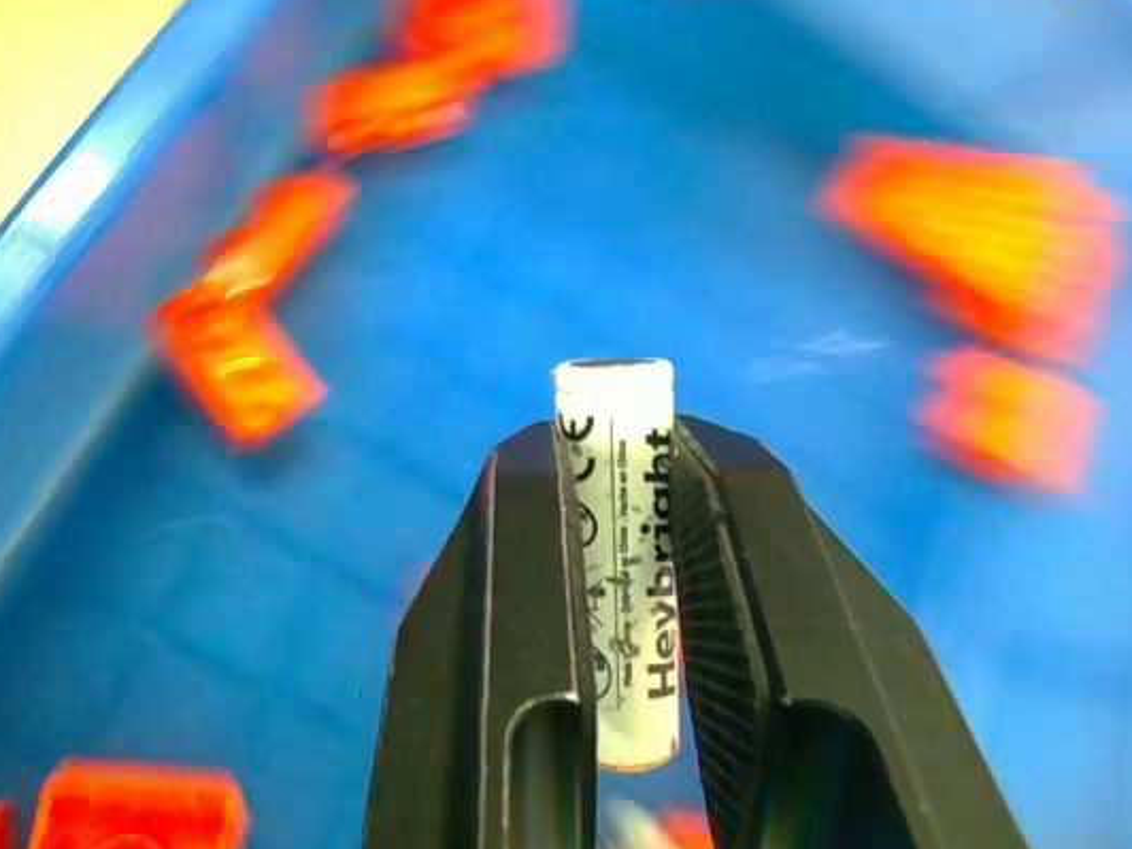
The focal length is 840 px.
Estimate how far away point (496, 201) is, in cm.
20.7
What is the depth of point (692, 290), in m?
0.220
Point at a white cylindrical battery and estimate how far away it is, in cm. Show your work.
Position in the image: (624, 562)
Edges: (614, 363), (621, 771)
Size in pixels = √((621 − 614)² + (771 − 363)²) = 408 px
Physical size ≈ 4.6 cm
Depth = focal length × physical size ÷ size in pixels = 840 × 4.6 ÷ 408 = 9.5 cm
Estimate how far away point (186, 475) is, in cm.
16.3
